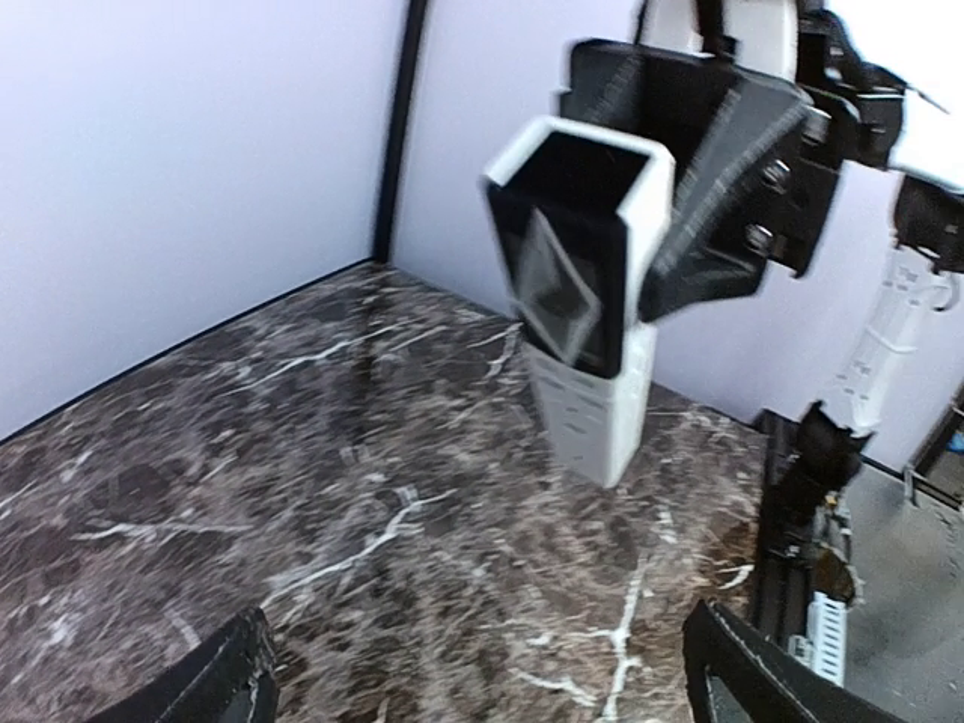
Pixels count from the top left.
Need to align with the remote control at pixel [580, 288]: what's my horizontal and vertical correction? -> 2.0 centimetres right and 5.8 centimetres up
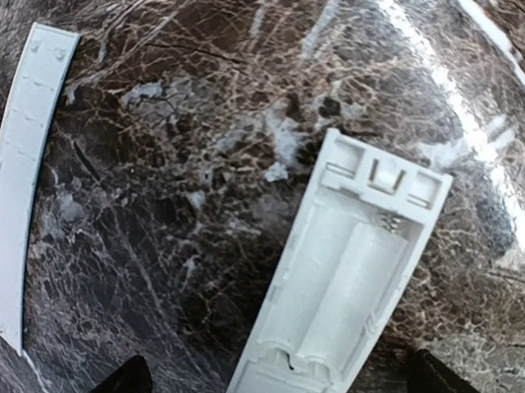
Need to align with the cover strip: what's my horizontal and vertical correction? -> 10.1 centimetres left and 4.7 centimetres up
